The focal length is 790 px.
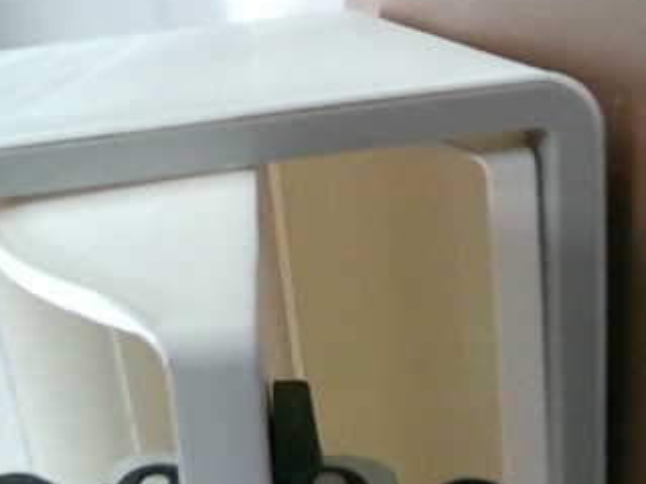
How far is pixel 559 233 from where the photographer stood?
0.192 meters

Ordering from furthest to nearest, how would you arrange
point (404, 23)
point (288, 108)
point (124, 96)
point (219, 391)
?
point (404, 23)
point (124, 96)
point (288, 108)
point (219, 391)

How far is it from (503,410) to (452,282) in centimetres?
5.1

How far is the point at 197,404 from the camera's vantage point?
112mm

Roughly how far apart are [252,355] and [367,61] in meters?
0.143

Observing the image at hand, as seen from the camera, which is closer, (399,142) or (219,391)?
(219,391)

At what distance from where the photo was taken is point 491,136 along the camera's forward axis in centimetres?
19.0

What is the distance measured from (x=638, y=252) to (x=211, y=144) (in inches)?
4.12

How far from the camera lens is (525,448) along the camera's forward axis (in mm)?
216

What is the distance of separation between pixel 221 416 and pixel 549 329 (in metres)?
0.117

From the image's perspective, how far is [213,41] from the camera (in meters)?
0.363

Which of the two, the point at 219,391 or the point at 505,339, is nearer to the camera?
the point at 219,391

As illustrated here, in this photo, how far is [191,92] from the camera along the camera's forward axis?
21.4cm

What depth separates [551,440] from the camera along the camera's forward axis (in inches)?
8.44

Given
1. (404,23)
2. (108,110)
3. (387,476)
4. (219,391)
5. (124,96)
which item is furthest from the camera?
(404,23)

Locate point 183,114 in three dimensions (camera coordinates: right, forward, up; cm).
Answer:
(-3.2, 17.7, 2.9)

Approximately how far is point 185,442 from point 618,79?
0.443ft

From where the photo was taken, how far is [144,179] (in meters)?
0.179

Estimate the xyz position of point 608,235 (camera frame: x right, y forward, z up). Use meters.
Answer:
(0.074, 0.205, 0.002)

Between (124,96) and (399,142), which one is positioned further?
(124,96)

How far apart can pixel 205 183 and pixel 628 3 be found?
10.6 centimetres

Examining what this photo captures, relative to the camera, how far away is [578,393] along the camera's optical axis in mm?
206

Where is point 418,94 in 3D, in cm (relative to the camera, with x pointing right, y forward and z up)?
(2.2, 17.6, 3.4)
